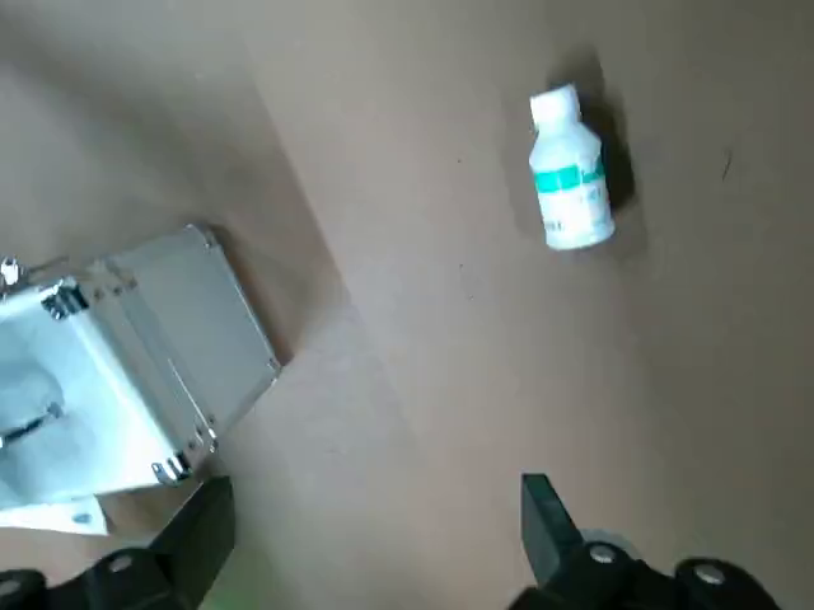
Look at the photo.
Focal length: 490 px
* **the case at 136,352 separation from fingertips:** 243 millimetres
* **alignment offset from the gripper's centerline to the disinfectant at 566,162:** 107 millimetres right, 127 millimetres up
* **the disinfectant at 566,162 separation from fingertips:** 237 millimetres
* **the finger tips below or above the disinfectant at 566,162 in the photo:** below
